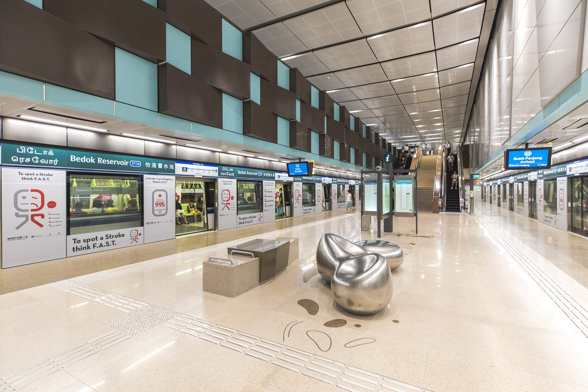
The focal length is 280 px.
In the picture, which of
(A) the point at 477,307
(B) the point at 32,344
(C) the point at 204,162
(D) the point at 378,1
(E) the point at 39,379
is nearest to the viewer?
(E) the point at 39,379

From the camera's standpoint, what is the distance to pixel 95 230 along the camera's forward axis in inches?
284

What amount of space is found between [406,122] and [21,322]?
22.6 metres

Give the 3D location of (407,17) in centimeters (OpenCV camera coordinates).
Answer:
(354, -555, 869)

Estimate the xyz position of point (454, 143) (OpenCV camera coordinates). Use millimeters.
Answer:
(19149, -6284, 33256)

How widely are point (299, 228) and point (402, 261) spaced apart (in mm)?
6964

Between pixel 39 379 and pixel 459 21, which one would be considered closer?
pixel 39 379

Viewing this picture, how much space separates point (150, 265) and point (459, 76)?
49.4 ft

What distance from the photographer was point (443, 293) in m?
4.26

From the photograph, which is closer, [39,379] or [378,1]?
[39,379]

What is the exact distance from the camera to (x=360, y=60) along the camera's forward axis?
11550 mm

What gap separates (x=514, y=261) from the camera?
6202mm

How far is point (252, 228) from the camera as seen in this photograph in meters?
12.1

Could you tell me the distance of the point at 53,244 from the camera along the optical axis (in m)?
6.36

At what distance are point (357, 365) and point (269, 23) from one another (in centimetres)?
992

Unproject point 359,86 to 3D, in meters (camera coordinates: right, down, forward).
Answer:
(3.33, -5.60, 14.23)

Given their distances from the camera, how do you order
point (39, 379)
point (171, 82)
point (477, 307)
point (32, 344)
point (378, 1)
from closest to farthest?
point (39, 379) → point (32, 344) → point (477, 307) → point (171, 82) → point (378, 1)

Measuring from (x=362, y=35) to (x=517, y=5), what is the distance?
14.2 ft

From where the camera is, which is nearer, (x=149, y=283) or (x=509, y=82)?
(x=149, y=283)

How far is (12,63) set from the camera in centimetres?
429

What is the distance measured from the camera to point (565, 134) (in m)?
6.92

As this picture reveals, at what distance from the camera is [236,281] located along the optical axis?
420cm

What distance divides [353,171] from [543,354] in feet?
62.9
